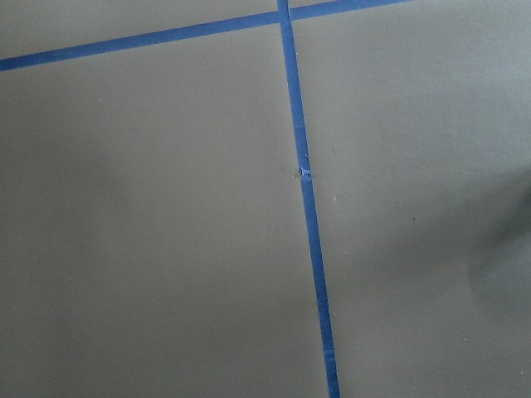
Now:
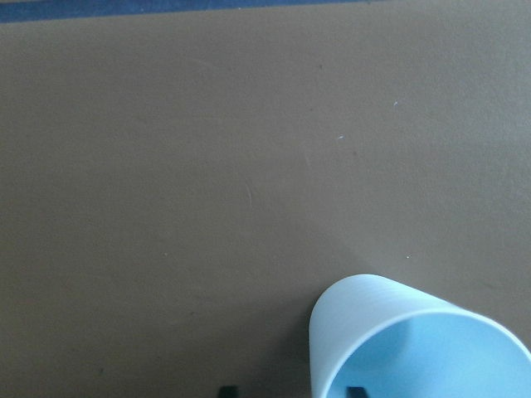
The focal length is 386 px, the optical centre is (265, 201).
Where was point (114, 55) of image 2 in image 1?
[419, 24]
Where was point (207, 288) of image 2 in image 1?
[477, 166]
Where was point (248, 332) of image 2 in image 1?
[504, 192]
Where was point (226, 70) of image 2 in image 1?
[489, 27]
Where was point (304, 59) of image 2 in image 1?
out of view
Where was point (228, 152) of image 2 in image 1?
[490, 79]
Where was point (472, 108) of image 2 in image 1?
out of view
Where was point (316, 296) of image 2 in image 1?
out of view
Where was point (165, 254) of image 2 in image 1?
[451, 146]
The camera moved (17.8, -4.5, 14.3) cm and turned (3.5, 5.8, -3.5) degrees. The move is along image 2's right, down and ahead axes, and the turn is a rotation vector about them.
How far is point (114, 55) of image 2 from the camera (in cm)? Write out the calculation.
In image 1: (419, 24)
Lens distortion: small
Without the rotation = (419, 24) rotated by (-3.5, -5.8, 3.5) degrees = (381, 65)
Shift in x = 381 - 114 = 267 px
Pixels from centre = 381 - 265 = 116 px
Depth = (focal length · move right - pixels from centre · move ahead) / shift = (386 · 17.8 - 116 · 14.3) / 267 = (6870.8 - 1658.8) / 267 = 5212 / 267 = 19.5 cm
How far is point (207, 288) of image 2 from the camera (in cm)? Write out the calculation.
In image 1: (477, 166)
Lens distortion: small
Without the rotation = (477, 166) rotated by (-3.5, -5.8, 3.5) degrees = (429, 202)
Shift in x = 429 - 207 = 222 px
Pixels from centre = 429 - 265 = 164 px
Depth = (focal length · move right - pixels from centre · move ahead) / shift = (386 · 17.8 - 164 · 14.3) / 222 = (6870.8 - 2345.2) / 222 = 4525.6 / 222 = 20.4 cm
